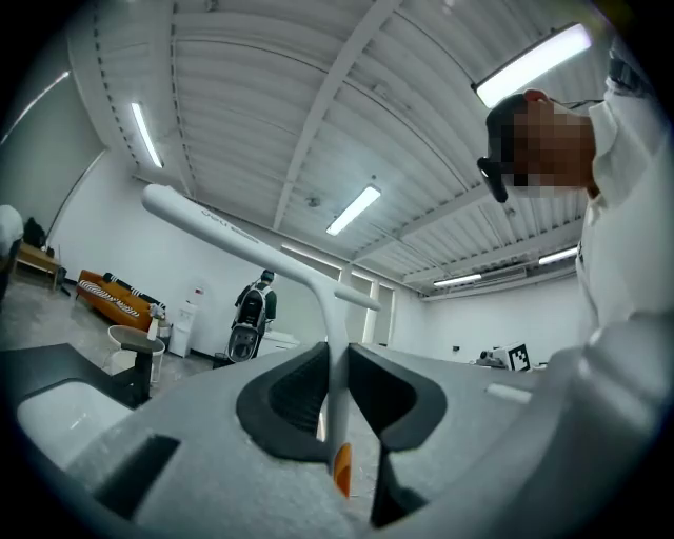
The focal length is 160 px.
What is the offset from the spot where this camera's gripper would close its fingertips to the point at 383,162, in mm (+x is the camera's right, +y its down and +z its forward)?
(510, -1232, 1482)

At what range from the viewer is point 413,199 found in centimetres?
199.3

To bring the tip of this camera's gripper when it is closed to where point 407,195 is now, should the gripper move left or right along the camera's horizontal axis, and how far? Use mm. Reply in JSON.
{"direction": "right", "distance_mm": 921}

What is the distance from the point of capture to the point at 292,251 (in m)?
3.509

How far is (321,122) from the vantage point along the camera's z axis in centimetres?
129.0

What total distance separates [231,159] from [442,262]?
4.602 meters

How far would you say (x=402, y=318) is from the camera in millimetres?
4454

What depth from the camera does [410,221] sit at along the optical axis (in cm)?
241.7

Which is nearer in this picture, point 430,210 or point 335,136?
point 335,136

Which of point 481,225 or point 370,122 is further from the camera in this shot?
point 481,225

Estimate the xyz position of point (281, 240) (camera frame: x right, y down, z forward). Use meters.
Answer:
(-1.263, -0.561, 3.401)

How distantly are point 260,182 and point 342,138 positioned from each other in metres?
1.501

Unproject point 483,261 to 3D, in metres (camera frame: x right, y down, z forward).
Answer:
(3.008, -0.083, 2.608)

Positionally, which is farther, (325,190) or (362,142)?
(325,190)

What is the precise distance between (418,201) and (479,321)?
3967 millimetres

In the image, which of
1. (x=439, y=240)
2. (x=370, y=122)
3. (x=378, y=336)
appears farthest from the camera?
(x=378, y=336)

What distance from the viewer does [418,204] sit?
2050mm

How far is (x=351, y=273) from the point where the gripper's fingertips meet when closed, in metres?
3.996

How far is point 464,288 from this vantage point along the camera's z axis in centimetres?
393.3

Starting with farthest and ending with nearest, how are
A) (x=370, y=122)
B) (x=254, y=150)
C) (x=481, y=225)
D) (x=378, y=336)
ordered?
(x=378, y=336) → (x=481, y=225) → (x=254, y=150) → (x=370, y=122)

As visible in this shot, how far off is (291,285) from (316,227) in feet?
4.443

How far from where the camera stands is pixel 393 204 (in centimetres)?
217.8

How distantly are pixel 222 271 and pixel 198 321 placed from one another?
1.040 metres

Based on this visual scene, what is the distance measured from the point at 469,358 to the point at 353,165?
5.240m

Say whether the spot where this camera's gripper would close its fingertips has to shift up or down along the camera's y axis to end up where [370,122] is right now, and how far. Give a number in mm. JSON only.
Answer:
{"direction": "up", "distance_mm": 1436}

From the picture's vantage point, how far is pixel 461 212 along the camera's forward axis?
1.722 metres

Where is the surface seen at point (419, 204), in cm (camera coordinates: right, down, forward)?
(116.1, -87.3, 204.6)
